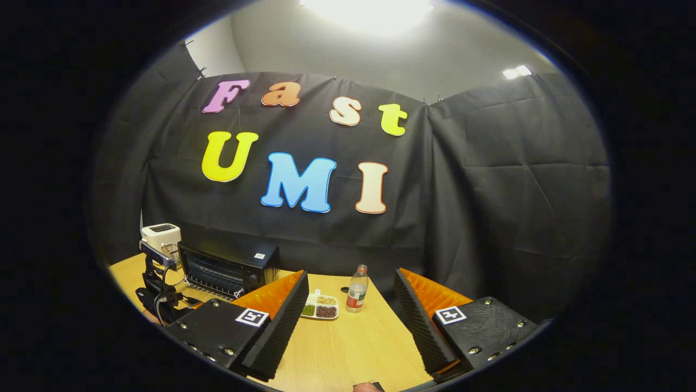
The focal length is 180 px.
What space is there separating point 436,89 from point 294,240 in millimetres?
1647

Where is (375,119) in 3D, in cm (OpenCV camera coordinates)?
(14.7, -53.1, 92.2)

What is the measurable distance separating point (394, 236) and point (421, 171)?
0.451m

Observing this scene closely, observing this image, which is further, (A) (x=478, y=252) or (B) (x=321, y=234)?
(B) (x=321, y=234)

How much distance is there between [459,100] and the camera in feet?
2.582

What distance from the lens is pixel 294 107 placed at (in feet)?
2.666

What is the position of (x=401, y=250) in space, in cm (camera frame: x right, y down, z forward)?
(27.6, 31.2, 87.8)

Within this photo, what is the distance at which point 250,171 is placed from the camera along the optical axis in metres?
0.755

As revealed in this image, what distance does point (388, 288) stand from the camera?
838mm

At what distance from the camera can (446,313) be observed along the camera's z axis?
0.062 m

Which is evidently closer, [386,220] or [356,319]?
[356,319]

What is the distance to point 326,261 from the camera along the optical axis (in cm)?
80.1

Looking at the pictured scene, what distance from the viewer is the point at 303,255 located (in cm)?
78.4

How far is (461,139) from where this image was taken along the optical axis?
761 millimetres

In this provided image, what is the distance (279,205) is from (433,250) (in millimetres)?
808

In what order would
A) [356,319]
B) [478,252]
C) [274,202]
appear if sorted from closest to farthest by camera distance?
[356,319]
[478,252]
[274,202]

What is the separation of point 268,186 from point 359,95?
819mm
